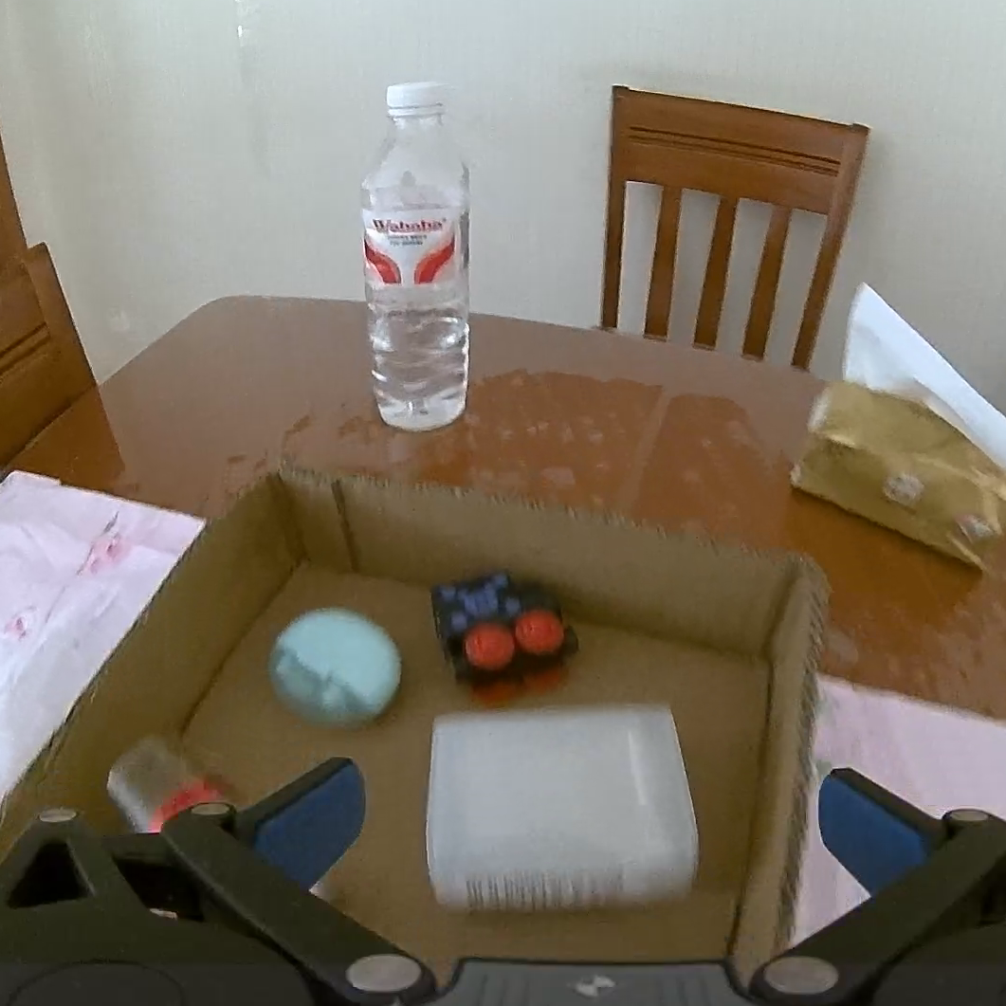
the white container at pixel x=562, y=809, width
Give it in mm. My estimate is 82 mm.
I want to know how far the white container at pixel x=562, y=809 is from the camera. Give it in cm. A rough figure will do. Somewhere near 21 cm.
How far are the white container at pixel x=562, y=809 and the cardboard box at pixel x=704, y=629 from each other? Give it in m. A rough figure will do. Estimated: 0.12 m.
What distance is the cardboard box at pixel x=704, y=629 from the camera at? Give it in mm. It's about 307 mm away.
